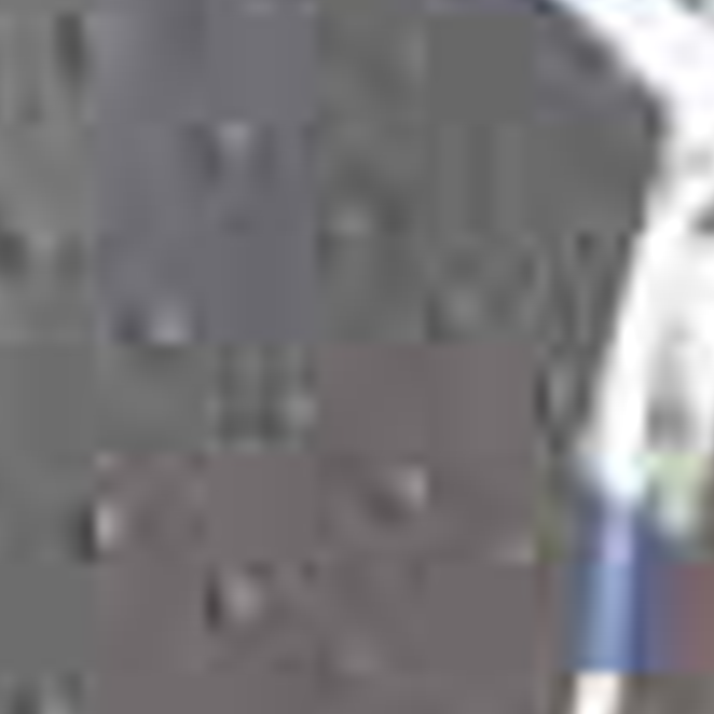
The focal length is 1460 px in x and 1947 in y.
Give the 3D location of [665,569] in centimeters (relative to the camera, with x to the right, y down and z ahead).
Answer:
(6.2, 3.2, 28.9)

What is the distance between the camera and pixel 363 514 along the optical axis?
0.835 feet

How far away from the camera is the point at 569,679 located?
277 millimetres

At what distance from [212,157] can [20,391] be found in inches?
1.74

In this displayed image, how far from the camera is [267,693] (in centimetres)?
24.5

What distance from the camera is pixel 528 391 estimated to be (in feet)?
0.892

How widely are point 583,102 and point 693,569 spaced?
7.6 centimetres

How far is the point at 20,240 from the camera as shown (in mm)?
223

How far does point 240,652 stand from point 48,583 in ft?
0.115

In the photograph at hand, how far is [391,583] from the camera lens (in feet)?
0.844

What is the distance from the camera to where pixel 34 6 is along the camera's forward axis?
0.733 ft

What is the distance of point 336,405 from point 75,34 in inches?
2.56

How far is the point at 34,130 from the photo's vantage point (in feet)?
0.734

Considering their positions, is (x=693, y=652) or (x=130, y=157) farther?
(x=693, y=652)

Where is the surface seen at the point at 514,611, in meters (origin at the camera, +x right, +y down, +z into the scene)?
(0.029, 0.036, 0.270)

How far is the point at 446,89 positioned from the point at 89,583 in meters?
0.092

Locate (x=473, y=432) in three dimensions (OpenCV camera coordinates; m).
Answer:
(0.021, 0.010, 0.266)

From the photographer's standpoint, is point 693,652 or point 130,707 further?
point 693,652

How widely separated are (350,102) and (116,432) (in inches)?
2.35

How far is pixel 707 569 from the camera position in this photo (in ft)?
0.968
